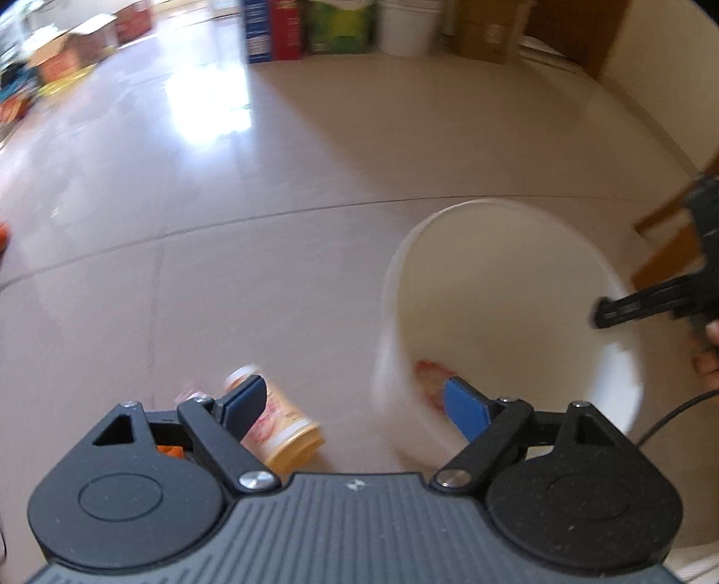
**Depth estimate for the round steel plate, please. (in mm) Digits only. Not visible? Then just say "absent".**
absent

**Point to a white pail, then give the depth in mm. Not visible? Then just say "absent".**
(404, 27), 933 mm

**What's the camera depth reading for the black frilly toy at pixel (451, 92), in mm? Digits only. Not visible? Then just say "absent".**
absent

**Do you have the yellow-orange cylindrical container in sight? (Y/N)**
Y

